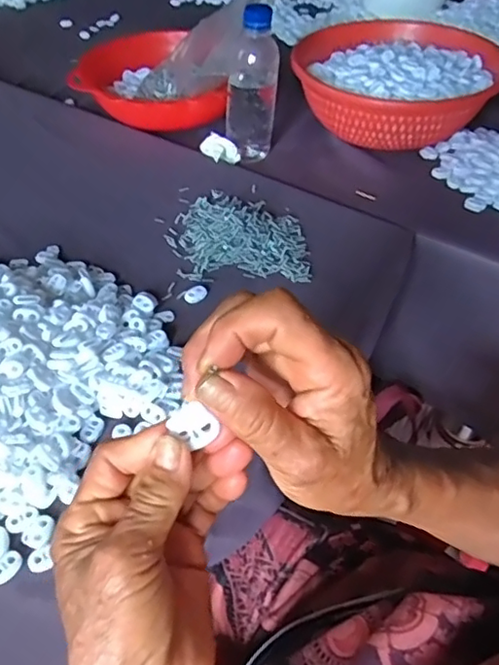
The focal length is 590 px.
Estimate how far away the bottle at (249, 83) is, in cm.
71.4
